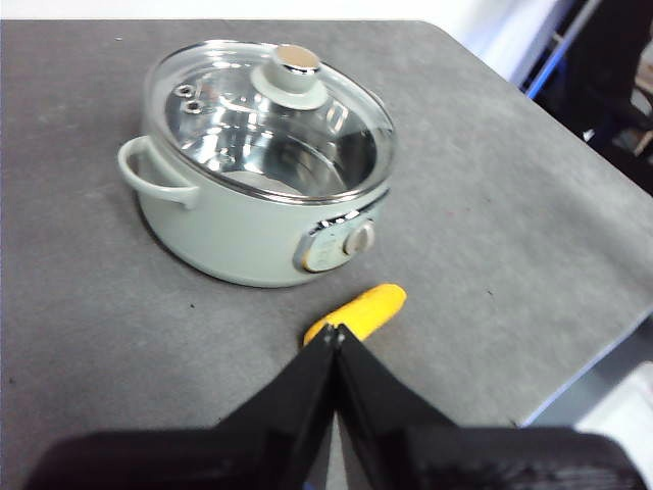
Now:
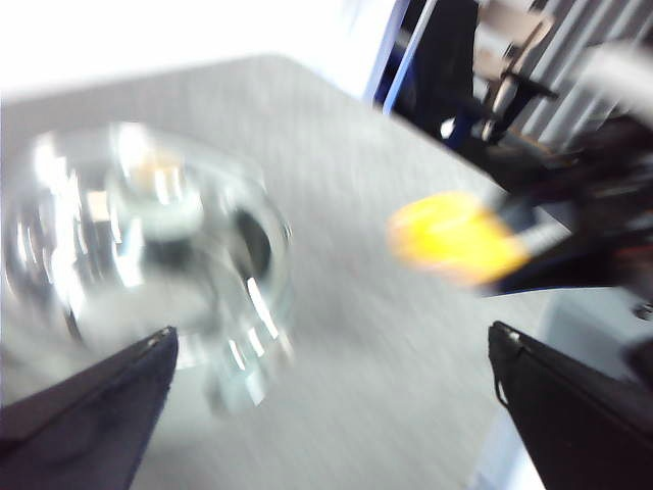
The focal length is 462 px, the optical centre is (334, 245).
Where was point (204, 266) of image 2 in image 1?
[313, 172]
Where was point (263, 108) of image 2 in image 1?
[401, 65]
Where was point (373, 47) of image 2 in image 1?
[529, 35]
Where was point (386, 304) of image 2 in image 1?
[475, 252]
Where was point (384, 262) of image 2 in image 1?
[484, 218]
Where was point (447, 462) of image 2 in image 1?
[499, 395]
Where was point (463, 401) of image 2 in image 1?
[532, 353]
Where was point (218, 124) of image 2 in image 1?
[357, 70]
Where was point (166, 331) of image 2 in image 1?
on the gripper
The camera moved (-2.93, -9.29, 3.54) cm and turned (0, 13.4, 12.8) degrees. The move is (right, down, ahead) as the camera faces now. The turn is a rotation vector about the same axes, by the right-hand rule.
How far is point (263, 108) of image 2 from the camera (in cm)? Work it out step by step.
Match in image 1: (401, 65)
Lens distortion: small
Without the rotation = (401, 65) rotated by (0, -13.4, -12.8) degrees = (252, 66)
Disparity in y = 66 − 108 = -42 px
Pixels from centre = 66 − 245 = -179 px
Depth = (focal length × move down − pixels from centre × move ahead) / disparity = (462 × (-9.29) − (-179) × 3.54) / (-42) = (-4291.98 − (-633.66)) / (-42) = -3658.32 / (-42) = 87.1 cm
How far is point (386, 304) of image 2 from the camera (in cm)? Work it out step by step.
Match in image 1: (475, 252)
Lens distortion: small
Without the rotation = (475, 252) rotated by (0, -13.4, -12.8) degrees = (362, 233)
Disparity in y = 233 − 304 = -71 px
Pixels from centre = 233 − 245 = -12 px
Depth = (focal length × move down − pixels from centre × move ahead) / disparity = (462 × (-9.29) − (-12) × 3.54) / (-71) = (-4291.98 − (-42.48)) / (-71) = -4249.5 / (-71) = 59.9 cm
